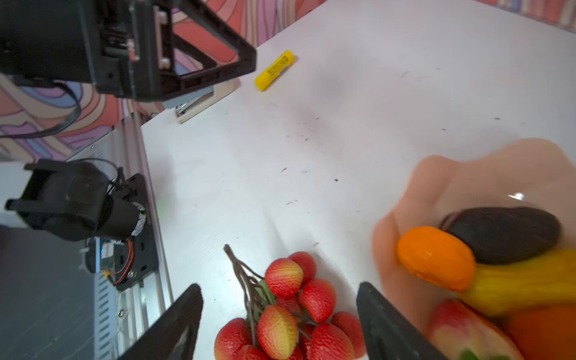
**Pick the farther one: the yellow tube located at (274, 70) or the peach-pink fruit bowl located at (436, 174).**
The yellow tube.

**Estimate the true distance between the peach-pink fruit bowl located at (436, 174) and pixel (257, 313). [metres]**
0.234 m.

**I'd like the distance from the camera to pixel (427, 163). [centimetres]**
21.3 cm.

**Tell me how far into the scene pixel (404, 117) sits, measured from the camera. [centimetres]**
31.7 cm.

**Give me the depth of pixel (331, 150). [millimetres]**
328 mm.

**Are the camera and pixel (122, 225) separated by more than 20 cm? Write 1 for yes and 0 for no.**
1

